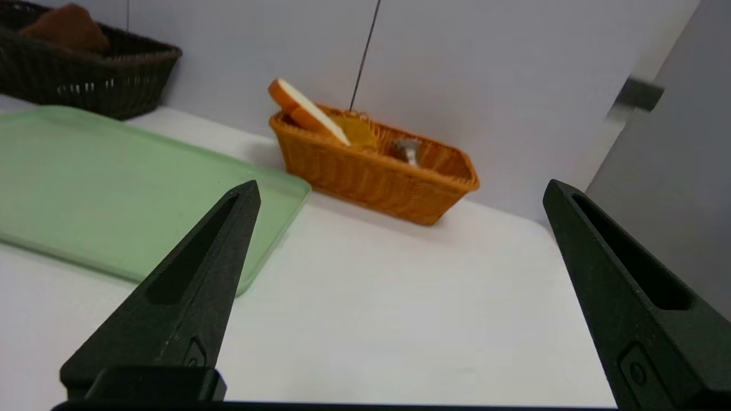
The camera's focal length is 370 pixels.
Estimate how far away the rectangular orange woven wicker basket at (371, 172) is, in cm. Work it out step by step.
Actual size: about 26.0 cm
Opposite edges: (272, 128), (463, 196)
Size in the image = sqrt((463 - 272)^2 + (196 - 128)^2) = 203 px
Distance = focal length * actual size / size in the image = 370 * 26.0 / 203 = 47.4 cm
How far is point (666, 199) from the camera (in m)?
0.770
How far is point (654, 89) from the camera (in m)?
0.591
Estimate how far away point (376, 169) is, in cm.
47.8
